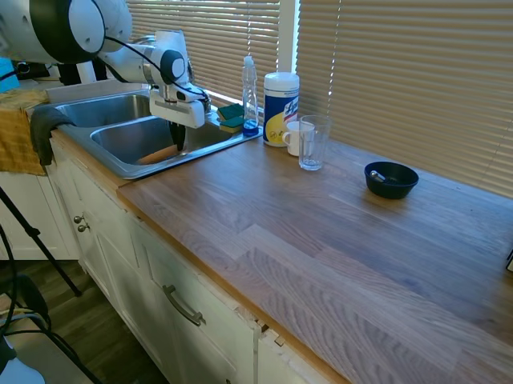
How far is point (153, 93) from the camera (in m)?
0.96
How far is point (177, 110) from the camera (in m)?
0.94
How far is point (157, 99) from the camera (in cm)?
96.4
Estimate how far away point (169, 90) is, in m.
0.89
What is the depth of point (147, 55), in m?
0.77
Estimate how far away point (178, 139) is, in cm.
99.6
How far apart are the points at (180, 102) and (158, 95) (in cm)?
10.6
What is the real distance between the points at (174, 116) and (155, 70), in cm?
19.0
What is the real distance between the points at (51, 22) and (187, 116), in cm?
54.0
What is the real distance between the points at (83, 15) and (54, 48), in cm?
5.7
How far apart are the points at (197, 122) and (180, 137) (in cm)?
11.0
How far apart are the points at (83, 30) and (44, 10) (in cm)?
4.3
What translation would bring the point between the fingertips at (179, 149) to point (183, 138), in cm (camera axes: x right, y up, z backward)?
1.9, 3.2, 2.4
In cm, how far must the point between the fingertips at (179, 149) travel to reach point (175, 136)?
4.7
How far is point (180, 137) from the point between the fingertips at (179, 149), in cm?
5.0
